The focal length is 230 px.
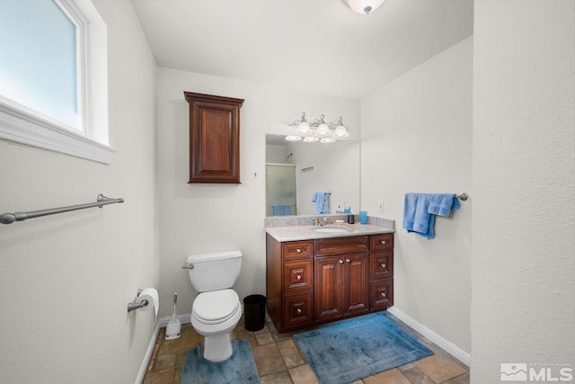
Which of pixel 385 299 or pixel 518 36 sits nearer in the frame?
pixel 518 36

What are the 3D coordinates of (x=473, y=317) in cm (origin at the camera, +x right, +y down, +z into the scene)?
(49, 33, 61)

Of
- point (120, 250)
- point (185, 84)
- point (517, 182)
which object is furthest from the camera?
point (185, 84)

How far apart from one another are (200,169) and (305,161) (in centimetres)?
119

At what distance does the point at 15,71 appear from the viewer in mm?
710

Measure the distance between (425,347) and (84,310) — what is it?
93.3 inches

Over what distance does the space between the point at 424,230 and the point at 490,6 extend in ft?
5.84

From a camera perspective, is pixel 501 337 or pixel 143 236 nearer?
pixel 501 337

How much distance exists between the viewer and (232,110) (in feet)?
7.52

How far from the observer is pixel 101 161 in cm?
104

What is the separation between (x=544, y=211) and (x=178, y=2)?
203cm

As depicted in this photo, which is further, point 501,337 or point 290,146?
point 290,146

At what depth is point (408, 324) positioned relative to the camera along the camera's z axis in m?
2.27

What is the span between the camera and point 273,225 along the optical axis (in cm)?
256

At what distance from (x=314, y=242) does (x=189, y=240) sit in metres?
1.25

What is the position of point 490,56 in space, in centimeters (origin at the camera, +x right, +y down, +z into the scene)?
(50, -33, 56)

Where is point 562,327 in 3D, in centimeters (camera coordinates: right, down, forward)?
(52, 26, 43)

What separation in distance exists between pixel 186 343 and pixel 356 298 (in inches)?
63.4

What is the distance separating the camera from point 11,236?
58 cm

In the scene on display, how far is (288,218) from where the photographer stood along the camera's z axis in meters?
2.65

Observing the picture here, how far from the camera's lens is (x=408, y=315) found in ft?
7.53

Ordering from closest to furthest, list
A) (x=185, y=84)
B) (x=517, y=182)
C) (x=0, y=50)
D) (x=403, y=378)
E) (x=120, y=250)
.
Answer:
(x=517, y=182)
(x=0, y=50)
(x=120, y=250)
(x=403, y=378)
(x=185, y=84)

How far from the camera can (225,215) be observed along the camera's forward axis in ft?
7.84
